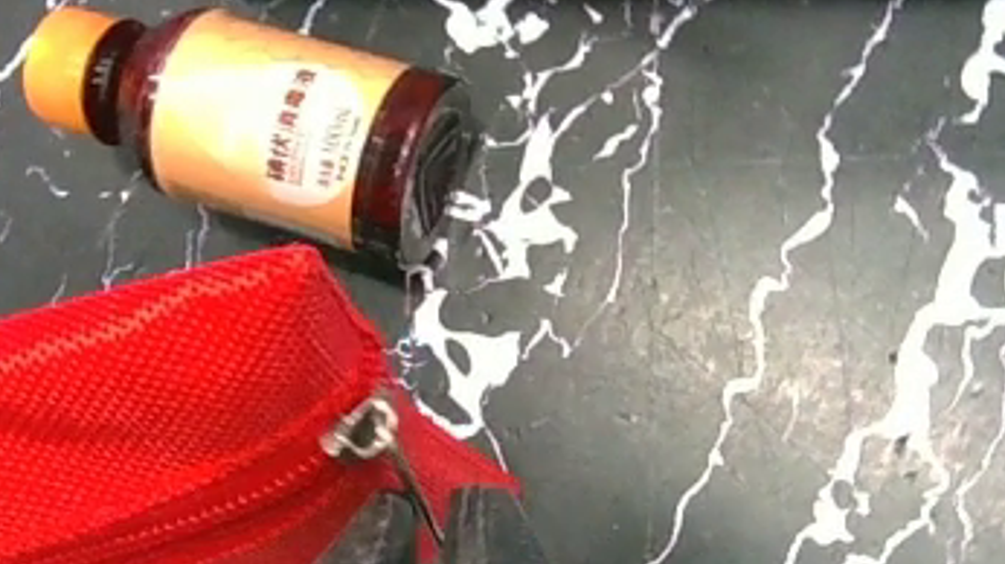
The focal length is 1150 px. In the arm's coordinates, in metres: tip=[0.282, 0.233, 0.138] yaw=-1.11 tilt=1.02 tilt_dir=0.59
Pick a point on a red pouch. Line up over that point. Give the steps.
Red pouch: pixel (36, 510)
Going straight down, the gripper lands at: (550, 511)
Gap right in the image ≈ -0.052 m
Gap up in the image ≈ 0.000 m
Image right, in the arm's axes = (cos(yaw), sin(yaw)) = (cos(-1.11), sin(-1.11)) = (0.445, -0.896)
Image up, in the arm's axes = (-sin(yaw), cos(yaw)) = (0.896, 0.445)
Move = gap right × image right + gap up × image up = -0.052 × (0.445, -0.896) + 0.000 × (0.896, 0.445) = (-0.023, 0.047) m
Goal = tip + move = (0.282, 0.233) + (-0.023, 0.047) = (0.259, 0.280) m
Length of the move = √((-0.023)² + 0.047²) = 0.052 m
Lined up to begin with (within 0.02 m)? 0.052 ≥ 0.02, so no
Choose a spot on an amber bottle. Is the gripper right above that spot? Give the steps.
Amber bottle: pixel (338, 146)
Going straight down, the gripper lands at: (550, 511)
Gap right in the image ≈ -0.037 m
Gap up in the image ≈ 0.075 m
Image right, in the arm's axes = (cos(yaw), sin(yaw)) = (cos(-1.11), sin(-1.11)) = (0.445, -0.896)
Image up, in the arm's axes = (-sin(yaw), cos(yaw)) = (0.896, 0.445)
Move = gap right × image right + gap up × image up = -0.037 × (0.445, -0.896) + 0.075 × (0.896, 0.445) = (0.051, 0.067) m
Goal = tip + move = (0.282, 0.233) + (0.051, 0.067) = (0.333, 0.300) m
Length of the move = √(0.051² + 0.067²) = 0.084 m
Lined up (within 0.02 m)? 0.084 ≥ 0.02, so no
